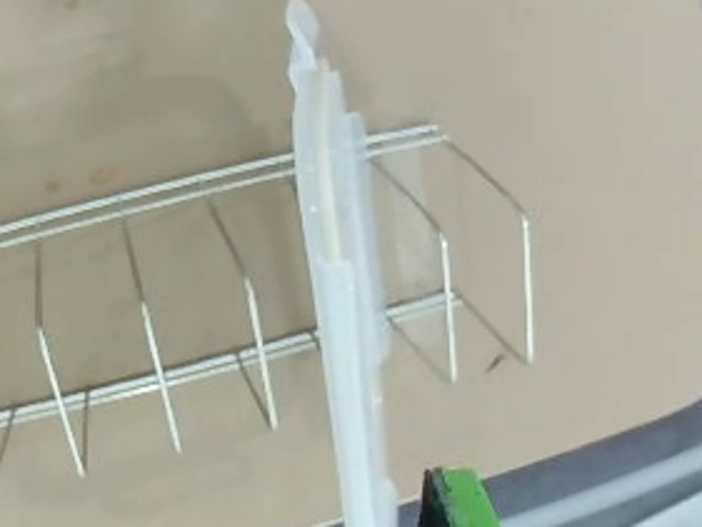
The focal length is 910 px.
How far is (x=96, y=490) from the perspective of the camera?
44.3cm

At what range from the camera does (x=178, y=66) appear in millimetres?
385

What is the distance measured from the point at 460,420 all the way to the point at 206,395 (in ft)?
0.452

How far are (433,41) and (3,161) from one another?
20.2cm

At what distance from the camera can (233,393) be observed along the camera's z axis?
1.456ft

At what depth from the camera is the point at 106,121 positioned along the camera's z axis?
385 mm

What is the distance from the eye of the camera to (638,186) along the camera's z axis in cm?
46.1

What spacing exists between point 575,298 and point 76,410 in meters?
0.264

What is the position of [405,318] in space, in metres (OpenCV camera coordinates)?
(0.028, 0.027, 0.452)

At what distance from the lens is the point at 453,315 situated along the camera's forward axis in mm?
458

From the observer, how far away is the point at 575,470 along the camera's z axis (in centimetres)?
176.1

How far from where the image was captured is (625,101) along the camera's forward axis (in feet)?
1.455

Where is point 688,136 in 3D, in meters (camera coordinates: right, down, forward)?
(0.180, -0.068, 0.459)

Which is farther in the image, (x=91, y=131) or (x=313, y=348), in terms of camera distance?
(x=313, y=348)

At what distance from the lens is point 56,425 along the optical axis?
16.78 inches

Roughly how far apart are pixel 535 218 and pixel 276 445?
0.575 feet

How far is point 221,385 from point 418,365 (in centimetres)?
10.2

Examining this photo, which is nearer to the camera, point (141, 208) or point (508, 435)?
point (141, 208)

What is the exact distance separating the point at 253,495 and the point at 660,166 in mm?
276

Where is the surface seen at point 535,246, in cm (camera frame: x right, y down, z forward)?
(9.4, -0.9, 45.7)
